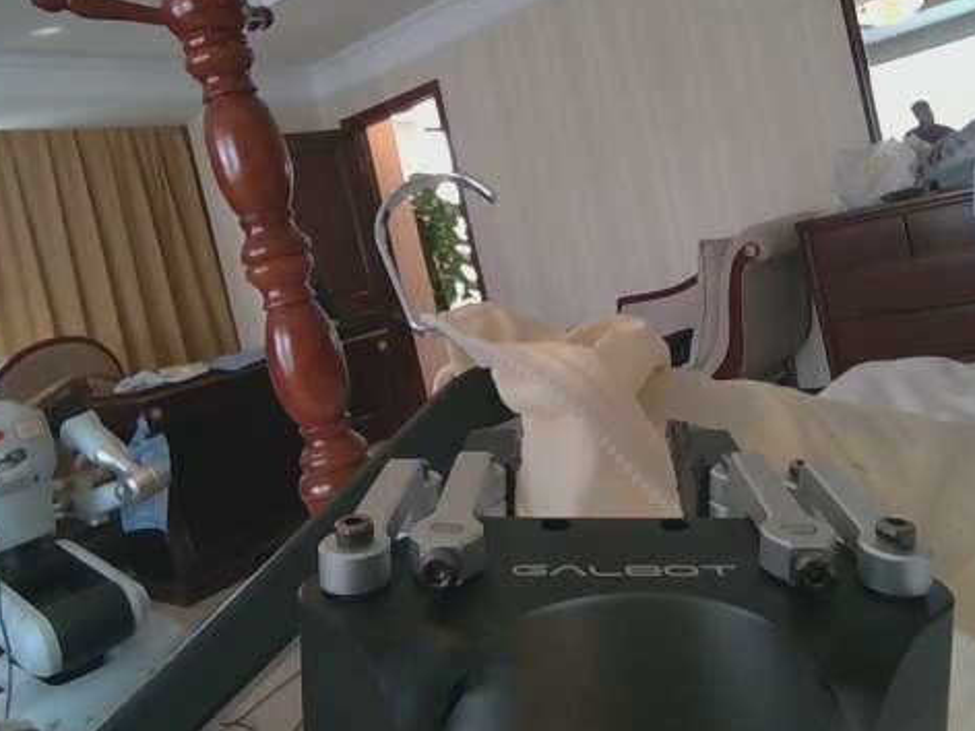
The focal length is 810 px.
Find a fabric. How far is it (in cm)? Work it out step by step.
Location: (67, 230)
Edges: (67, 130), (73, 334)
Span in the image = √((73 - 67)² + (334 - 130)²) = 204 px
Physical span ≈ 119.7 cm
Depth = focal length · physical span / span in the image = 810 · 119.7 / 204 = 475.3 cm
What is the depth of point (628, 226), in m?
4.16
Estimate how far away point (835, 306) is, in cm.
310.7
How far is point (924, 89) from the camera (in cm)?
319.3
